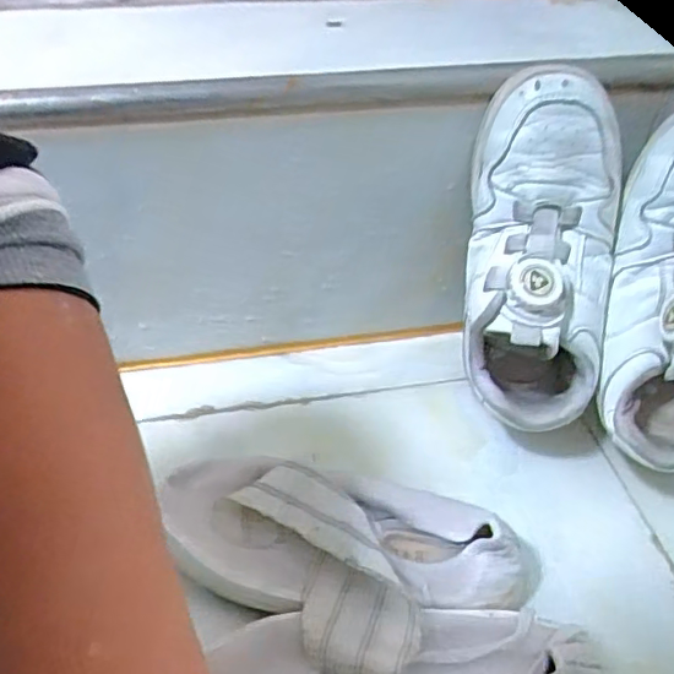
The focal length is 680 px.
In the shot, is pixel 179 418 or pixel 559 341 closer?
pixel 559 341

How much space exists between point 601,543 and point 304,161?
0.899ft

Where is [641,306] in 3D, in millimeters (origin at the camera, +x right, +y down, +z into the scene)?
(172, -17, 385)

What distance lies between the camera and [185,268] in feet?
1.42

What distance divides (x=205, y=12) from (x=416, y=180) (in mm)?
187

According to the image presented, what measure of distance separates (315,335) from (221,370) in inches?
2.82

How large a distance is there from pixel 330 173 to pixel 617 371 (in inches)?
7.92

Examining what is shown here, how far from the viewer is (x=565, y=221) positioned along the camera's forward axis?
0.38 meters

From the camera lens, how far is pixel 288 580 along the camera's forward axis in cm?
34.5

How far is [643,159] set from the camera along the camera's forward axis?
1.257 ft

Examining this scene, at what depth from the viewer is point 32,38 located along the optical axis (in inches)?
18.15

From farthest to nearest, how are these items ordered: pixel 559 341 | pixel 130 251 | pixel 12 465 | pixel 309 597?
1. pixel 130 251
2. pixel 559 341
3. pixel 309 597
4. pixel 12 465

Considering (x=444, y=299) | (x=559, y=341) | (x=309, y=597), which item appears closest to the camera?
(x=309, y=597)

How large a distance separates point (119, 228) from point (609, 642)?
352 millimetres

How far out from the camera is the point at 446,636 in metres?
0.32

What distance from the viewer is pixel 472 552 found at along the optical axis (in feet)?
1.15

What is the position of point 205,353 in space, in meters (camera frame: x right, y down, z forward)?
(-0.092, 0.012, 0.478)

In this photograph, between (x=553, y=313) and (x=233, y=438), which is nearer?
(x=553, y=313)

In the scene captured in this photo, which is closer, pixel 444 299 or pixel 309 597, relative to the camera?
pixel 309 597

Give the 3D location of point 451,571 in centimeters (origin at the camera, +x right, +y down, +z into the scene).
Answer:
(5.9, 12.0, 34.9)

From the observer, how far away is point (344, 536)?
346mm

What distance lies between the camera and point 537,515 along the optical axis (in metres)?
0.40

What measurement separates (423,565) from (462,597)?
27 mm
